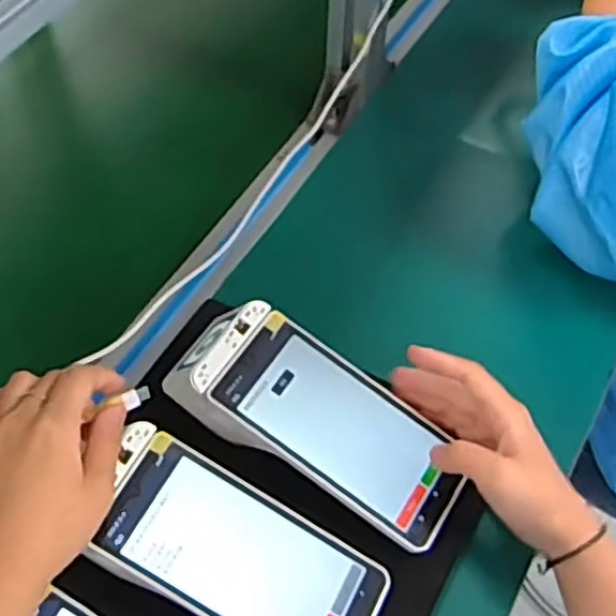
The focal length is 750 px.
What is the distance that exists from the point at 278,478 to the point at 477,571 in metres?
0.14

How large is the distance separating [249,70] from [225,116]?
64 mm

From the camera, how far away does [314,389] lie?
49.2cm

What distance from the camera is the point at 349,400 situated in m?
0.49

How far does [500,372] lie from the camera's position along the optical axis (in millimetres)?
580

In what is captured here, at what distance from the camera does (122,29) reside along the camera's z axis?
2.876ft

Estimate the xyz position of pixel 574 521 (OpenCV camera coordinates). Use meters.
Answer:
(0.154, 0.124, 0.430)

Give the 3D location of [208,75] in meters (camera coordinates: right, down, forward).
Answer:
(-0.107, -0.246, 0.820)

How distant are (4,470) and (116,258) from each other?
0.33 metres

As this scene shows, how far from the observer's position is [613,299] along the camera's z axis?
0.60 metres

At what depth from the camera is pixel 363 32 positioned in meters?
0.67

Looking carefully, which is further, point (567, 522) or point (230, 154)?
point (230, 154)

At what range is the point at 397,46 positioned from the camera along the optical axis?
0.79 m

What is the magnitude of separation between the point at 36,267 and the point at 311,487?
1.110ft

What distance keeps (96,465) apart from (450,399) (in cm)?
23.4

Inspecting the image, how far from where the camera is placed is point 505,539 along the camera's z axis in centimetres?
48.6

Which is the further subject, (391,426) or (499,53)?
(499,53)

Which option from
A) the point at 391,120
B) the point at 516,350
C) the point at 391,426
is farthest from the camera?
the point at 391,120

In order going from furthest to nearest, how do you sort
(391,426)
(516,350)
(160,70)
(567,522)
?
(160,70) → (516,350) → (391,426) → (567,522)

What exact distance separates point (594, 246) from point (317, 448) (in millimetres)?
267

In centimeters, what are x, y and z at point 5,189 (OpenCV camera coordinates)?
(-29.4, -11.4, 73.1)

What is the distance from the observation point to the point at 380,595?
0.44m

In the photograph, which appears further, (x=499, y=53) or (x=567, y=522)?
(x=499, y=53)
